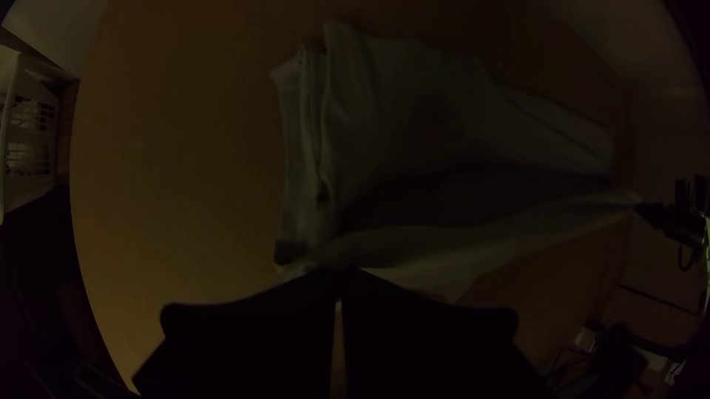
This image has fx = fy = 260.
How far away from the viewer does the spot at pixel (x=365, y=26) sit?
Its depth is about 8.2 inches.

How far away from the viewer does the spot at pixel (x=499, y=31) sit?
Its depth is about 9.0 inches.

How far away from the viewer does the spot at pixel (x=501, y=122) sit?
Its depth is about 8.6 inches.

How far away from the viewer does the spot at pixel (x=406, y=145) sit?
Its depth is about 7.4 inches.

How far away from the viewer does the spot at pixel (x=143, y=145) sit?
Its depth is about 7.5 inches.

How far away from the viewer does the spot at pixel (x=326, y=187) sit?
Its depth is about 7.1 inches.

